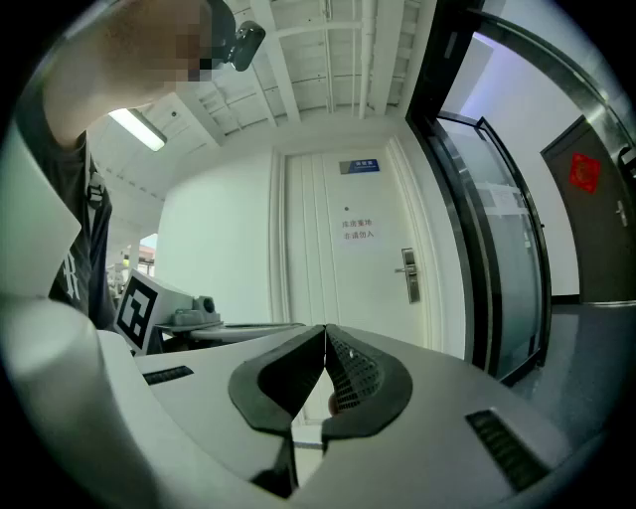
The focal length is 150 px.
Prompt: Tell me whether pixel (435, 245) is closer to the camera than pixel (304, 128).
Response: Yes.

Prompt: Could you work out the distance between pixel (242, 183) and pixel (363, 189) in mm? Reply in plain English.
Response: The straight-line distance between pixel (242, 183) and pixel (363, 189) is 895 millimetres.

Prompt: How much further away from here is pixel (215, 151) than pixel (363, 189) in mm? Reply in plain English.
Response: Along the depth axis, pixel (215, 151) lies beyond pixel (363, 189) by 233 millimetres.

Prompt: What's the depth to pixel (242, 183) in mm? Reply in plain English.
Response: From where the picture was taken, pixel (242, 183) is about 1017 millimetres away.

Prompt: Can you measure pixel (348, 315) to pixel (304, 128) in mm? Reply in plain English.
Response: The segment joining pixel (348, 315) and pixel (304, 128) has a length of 1507 millimetres.

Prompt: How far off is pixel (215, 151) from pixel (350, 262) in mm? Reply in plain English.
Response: A string stretched from pixel (350, 262) to pixel (215, 151) would measure 1706 millimetres.

